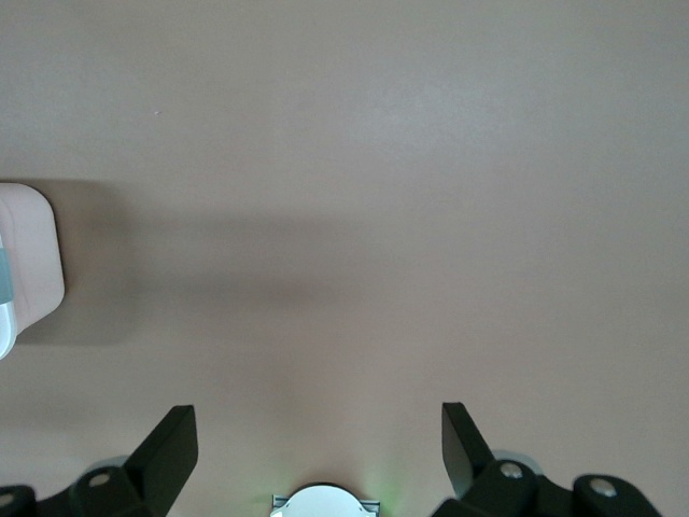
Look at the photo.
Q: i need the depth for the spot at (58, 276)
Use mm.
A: 602 mm
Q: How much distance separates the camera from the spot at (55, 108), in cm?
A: 56.7 cm
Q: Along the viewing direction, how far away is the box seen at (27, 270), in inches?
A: 20.7 in
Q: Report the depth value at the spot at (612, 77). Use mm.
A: 538 mm
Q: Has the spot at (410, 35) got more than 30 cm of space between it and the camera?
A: Yes
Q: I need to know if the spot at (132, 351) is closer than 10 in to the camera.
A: No
